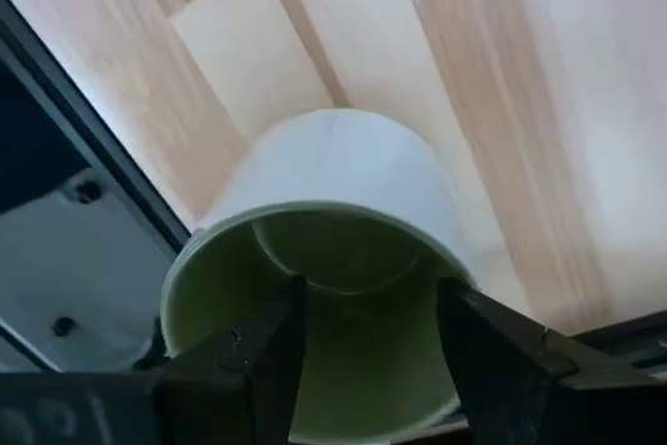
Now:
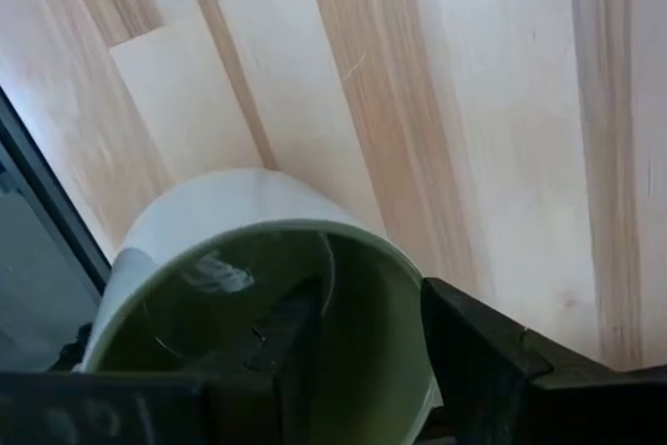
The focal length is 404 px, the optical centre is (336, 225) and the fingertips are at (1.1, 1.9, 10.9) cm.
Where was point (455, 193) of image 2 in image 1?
[548, 110]
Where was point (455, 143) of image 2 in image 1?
[545, 55]
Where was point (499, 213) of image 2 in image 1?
[601, 126]
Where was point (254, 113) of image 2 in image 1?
[322, 57]
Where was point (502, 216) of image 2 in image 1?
[604, 130]
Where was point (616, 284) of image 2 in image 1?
out of view
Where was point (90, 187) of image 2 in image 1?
[167, 163]
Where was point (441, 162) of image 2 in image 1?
[531, 78]
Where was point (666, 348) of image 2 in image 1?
out of view
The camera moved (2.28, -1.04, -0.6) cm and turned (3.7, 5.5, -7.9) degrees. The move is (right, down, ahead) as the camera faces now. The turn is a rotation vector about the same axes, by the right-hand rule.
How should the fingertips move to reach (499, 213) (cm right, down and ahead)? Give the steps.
In image 1: (601, 126)
Lens distortion: small
Without the rotation = (601, 126) rotated by (-3.7, -5.5, 7.9) degrees = (555, 190)
Disparity in x = 555 - 499 = 56 px
Pixels from centre = 555 - 336 = 219 px
Depth = (focal length · move right - pixels from centre · move ahead) / disparity = (404 · 2.28 - 219 · (-0.6)) / 56 = (921.12 - (-131.4)) / 56 = 1052.52 / 56 = 18.8 cm
Right of the camera = (x - centre x) · depth / focal length = (499 - 336) · 18.8 / 404 = 7.6 cm
Down from the camera = (y - centre y) · depth / focal length = (213 - 225) · 18.8 / 404 = -0.6 cm
From the fingertips = (right, down, depth) - fingertips = (7.6, -0.6, 18.8) - (1.1, 1.9, 10.9) = (6.5, -2.5, 7.9) cm
Is that point where the fingertips would close? no
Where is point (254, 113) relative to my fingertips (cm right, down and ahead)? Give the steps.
In image 1: (322, 57)
Lens distortion: small
Without the rotation = (322, 57) rotated by (-3.7, -5.5, 7.9) degrees = (305, 83)
Disparity in x = 305 - 254 = 51 px
Pixels from centre = 305 - 336 = -31 px
Depth = (focal length · move right - pixels from centre · move ahead) / disparity = (404 · 2.28 - (-31) · (-0.6)) / 51 = (921.12 - 18.6) / 51 = 902.52 / 51 = 17.7 cm
Right of the camera = (x - centre x) · depth / focal length = (254 - 336) · 17.7 / 404 = -3.6 cm
Down from the camera = (y - centre y) · depth / focal length = (113 - 225) · 17.7 / 404 = -4.9 cm
From the fingertips = (right, down, depth) - fingertips = (-3.6, -4.9, 17.7) - (1.1, 1.9, 10.9) = (-4.7, -6.8, 6.8) cm
Is that point where the fingertips would close? no
